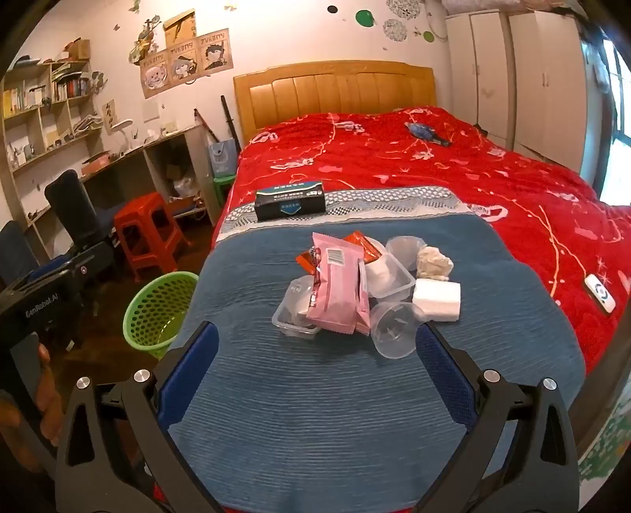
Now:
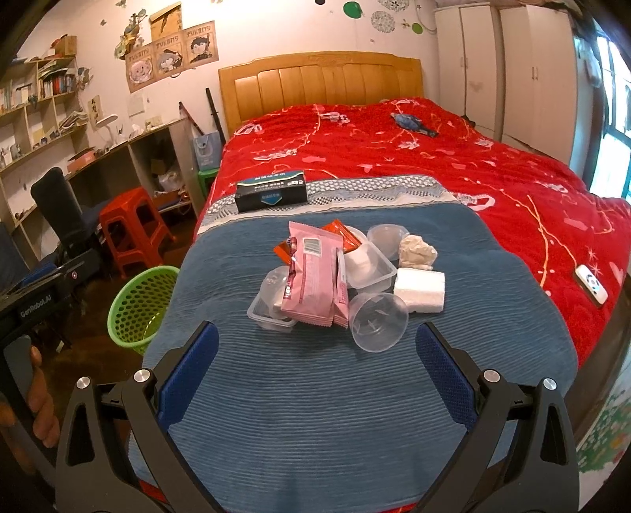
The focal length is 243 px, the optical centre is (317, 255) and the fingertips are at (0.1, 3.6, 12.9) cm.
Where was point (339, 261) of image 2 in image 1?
[360, 271]
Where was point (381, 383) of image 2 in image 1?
[400, 388]
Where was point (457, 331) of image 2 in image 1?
[472, 338]
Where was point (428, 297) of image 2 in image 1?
[445, 307]
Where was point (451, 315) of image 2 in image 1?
[467, 324]
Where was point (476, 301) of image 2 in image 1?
[490, 310]
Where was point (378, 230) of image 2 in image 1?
[397, 241]
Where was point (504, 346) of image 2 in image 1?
[516, 353]
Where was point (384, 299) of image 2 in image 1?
[404, 308]
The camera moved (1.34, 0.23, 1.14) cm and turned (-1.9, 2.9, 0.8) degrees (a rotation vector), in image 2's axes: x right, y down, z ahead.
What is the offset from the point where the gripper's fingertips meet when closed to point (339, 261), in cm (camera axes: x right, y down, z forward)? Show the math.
Match in image 1: (360, 271)
Lens distortion: small
Corrected for the turn = (360, 271) rotated by (1.9, -2.9, -0.8) degrees = (348, 262)
Parallax in x = 348 - 339 = 9 px, too small to triangulate
Depth ≈ 29.3 cm
Right of the camera = (x - centre x) × depth / focal length = (339 - 317) × 29.3 / 243 = 2.7 cm
Down from the camera = (y - centre y) × depth / focal length = (261 - 255) × 29.3 / 243 = 0.7 cm
From the fingertips = (right, down, depth) - fingertips = (2.7, 0.7, 29.3) - (0.1, 3.6, 12.9) = (2.6, -2.9, 16.4) cm
Between the fingers? no
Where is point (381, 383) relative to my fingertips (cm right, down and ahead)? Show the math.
Match in image 1: (400, 388)
Lens distortion: too large to triangulate
Depth ≈ 21.2 cm
Right of the camera ≈ 6.4 cm
Down from the camera ≈ 12.8 cm
From the fingertips = (right, down, depth) - fingertips = (6.4, 12.8, 21.2) - (0.1, 3.6, 12.9) = (6.3, 9.2, 8.3) cm
Between the fingers? no
